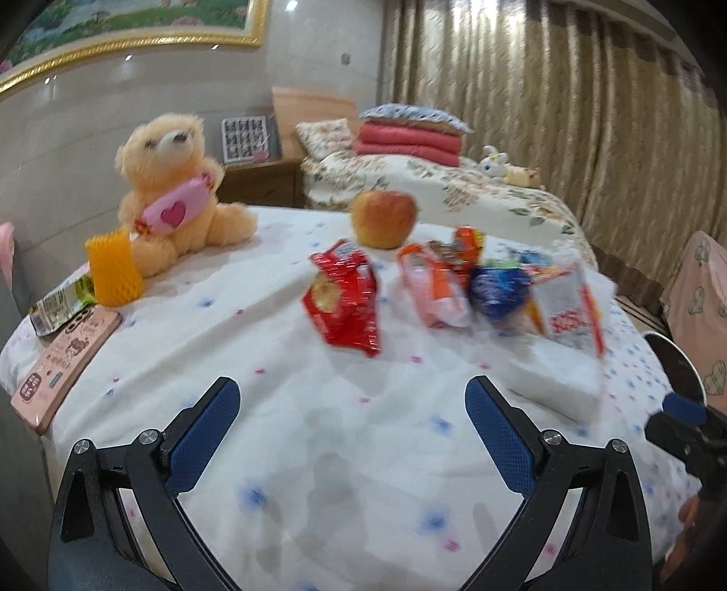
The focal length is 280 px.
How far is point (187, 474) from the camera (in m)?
0.062
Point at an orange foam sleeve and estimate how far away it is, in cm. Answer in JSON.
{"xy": [114, 268], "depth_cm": 21.3}
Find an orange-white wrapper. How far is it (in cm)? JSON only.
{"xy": [432, 291], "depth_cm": 23.5}
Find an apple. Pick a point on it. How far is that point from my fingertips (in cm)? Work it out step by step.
Where the fingertips would meet: pixel (349, 372), depth ≈ 13.1 cm
Apple: pixel (384, 218), depth ≈ 34.1 cm
Ahead = object depth − fingertip depth = 34.1 − 13.1 = 21.0 cm
Right of the fingertips ≈ 4.3 cm
Down from the fingertips ≈ -13.5 cm
Straight-line distance = √(ahead² + right² + down²) = √(21.0² + 4.3² + (-13.5)²) = 25.3 cm
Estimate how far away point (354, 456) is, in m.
0.139
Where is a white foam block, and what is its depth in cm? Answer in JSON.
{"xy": [559, 378], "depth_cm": 14.9}
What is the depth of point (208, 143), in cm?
120.5
